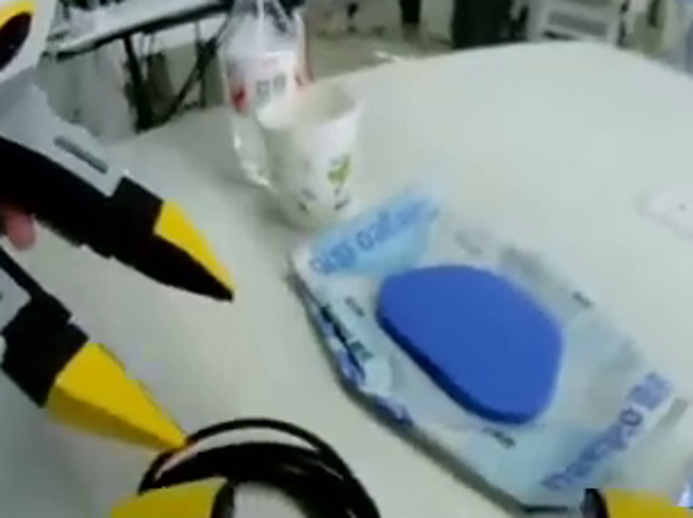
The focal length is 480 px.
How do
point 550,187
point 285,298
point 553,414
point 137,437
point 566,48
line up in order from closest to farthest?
point 137,437, point 553,414, point 285,298, point 550,187, point 566,48

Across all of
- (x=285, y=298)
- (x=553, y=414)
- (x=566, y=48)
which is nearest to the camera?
(x=553, y=414)

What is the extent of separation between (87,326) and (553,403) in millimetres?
273

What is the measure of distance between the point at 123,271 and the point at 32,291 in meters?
0.202

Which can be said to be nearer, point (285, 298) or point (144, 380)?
point (144, 380)

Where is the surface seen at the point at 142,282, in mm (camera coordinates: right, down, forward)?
(-139, 15, 306)

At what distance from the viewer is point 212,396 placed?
0.230 meters

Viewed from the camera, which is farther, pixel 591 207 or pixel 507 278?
pixel 591 207

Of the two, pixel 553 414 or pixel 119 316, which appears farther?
pixel 119 316

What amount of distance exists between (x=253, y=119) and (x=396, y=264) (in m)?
0.167

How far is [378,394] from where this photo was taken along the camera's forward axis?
0.213m

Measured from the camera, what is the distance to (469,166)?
15.75 inches

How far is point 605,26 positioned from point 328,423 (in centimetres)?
279.3

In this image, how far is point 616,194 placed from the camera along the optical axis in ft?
1.165

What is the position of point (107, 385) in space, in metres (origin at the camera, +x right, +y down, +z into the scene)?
(-0.073, 0.037, 0.129)

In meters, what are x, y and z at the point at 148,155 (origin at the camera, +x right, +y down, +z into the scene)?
(-0.214, -0.111, 0.481)

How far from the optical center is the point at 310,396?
22.6 centimetres

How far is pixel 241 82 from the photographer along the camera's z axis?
0.341 meters

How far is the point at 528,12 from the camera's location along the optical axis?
3.101m

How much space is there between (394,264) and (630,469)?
172mm

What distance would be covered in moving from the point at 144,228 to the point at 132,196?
1.4 centimetres

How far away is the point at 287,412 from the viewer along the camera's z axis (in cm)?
21.9

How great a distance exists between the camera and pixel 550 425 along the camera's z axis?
0.190 meters
